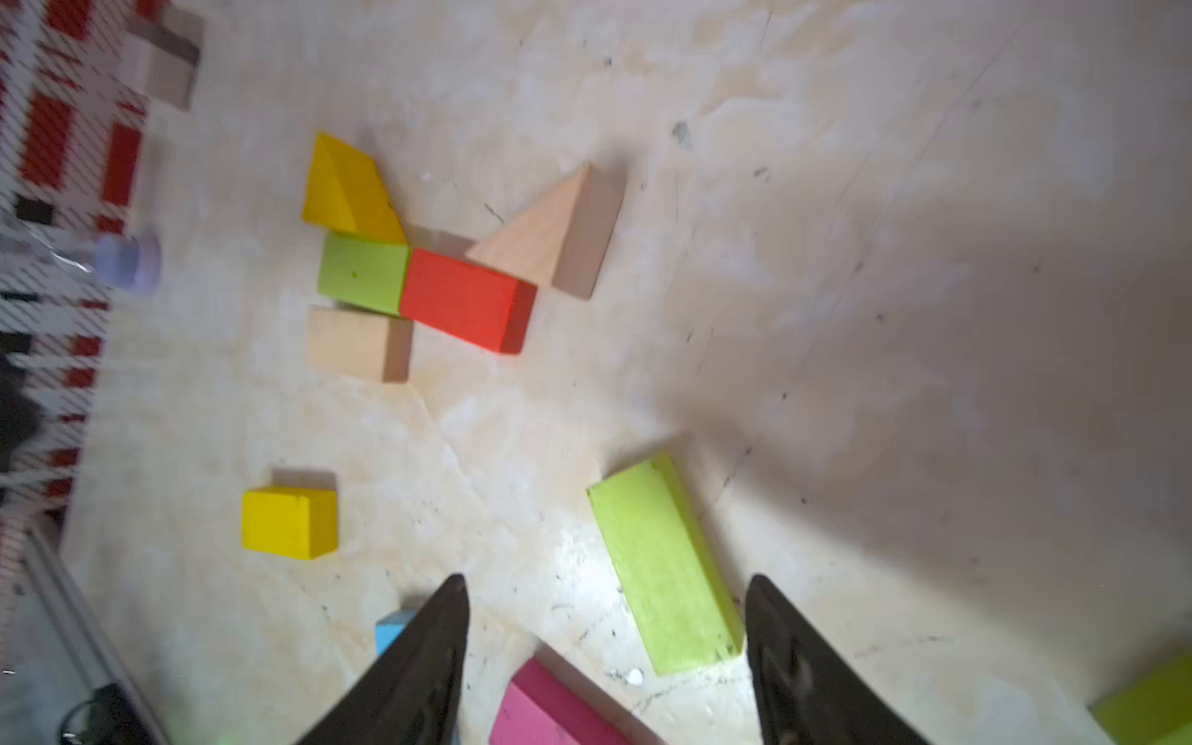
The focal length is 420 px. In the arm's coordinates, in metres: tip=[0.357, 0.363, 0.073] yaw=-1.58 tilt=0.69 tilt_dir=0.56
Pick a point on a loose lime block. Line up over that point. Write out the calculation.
Loose lime block: pixel (663, 568)
Where the gripper would land: (658, 547)
Offset right in the picture ≈ 0.001 m
Offset up in the picture ≈ -0.006 m
Picture right, in the arm's axes = (cos(yaw), sin(yaw)) = (cos(-1.58), sin(-1.58)) = (-0.009, -1.000)
Picture up, in the arm's axes = (-sin(yaw), cos(yaw)) = (1.000, -0.009)
Move = offset right · picture right + offset up · picture up = 0.001 · (-0.009, -1.000) + (-0.006) · (1.000, -0.009) = (-0.006, -0.001) m
New position = tip + move = (0.357, 0.363) + (-0.006, -0.001) = (0.351, 0.362) m
Distance to move = √((-0.006)² + (-0.001)²) = 0.006 m
Already lined up (within 0.02 m)? 0.006 < 0.02, so yes
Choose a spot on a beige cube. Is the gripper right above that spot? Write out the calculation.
Beige cube: pixel (165, 58)
Where the gripper would land: (658, 547)
Offset right in the picture ≈ -0.342 m
Offset up in the picture ≈ 0.264 m
Picture right, in the arm's axes = (cos(yaw), sin(yaw)) = (cos(-1.58), sin(-1.58)) = (-0.009, -1.000)
Picture up, in the arm's axes = (-sin(yaw), cos(yaw)) = (1.000, -0.009)
Move = offset right · picture right + offset up · picture up = -0.342 · (-0.009, -1.000) + 0.264 · (1.000, -0.009) = (0.267, 0.340) m
New position = tip + move = (0.357, 0.363) + (0.267, 0.340) = (0.624, 0.703) m
Distance to move = √(0.267² + 0.340²) = 0.432 m
Lined up (within 0.02 m)? 0.432 ≥ 0.02, so no
